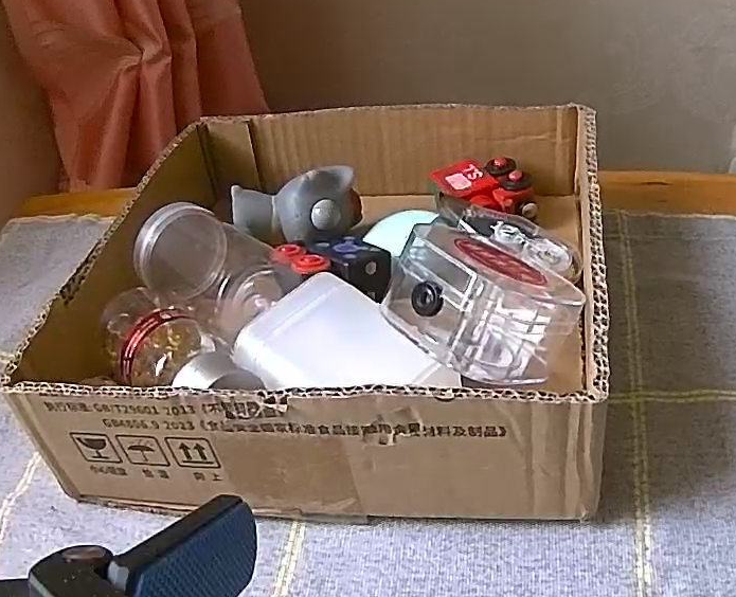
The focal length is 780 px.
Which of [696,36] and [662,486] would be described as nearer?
[662,486]

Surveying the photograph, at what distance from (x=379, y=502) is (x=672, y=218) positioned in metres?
0.280

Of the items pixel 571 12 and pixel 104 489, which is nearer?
pixel 104 489

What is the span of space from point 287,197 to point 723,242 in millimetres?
262

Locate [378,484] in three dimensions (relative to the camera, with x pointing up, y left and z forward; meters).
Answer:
(-0.074, -0.003, 0.309)

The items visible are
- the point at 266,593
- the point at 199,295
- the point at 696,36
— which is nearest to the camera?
the point at 266,593

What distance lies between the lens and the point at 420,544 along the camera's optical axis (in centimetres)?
32.0

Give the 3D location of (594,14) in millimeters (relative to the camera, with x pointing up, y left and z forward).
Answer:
(362, -275, 922)

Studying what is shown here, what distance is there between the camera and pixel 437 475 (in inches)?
11.81

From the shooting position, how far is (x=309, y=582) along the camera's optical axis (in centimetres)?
31.4

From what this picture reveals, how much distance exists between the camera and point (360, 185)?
511 millimetres

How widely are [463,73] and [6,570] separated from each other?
861mm

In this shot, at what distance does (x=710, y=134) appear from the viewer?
0.979 metres

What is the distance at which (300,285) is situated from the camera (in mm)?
368

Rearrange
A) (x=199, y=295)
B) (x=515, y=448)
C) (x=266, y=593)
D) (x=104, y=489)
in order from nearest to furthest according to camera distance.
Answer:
(x=515, y=448), (x=266, y=593), (x=104, y=489), (x=199, y=295)

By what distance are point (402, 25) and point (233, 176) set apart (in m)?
0.571

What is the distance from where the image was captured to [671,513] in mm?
310

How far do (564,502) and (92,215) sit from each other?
0.414m

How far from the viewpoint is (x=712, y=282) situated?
16.62 inches

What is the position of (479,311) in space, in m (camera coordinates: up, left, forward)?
(-0.005, -0.044, 0.314)

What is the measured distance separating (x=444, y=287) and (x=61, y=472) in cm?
19.7

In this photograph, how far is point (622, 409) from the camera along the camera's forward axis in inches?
14.22

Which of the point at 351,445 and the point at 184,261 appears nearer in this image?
the point at 351,445
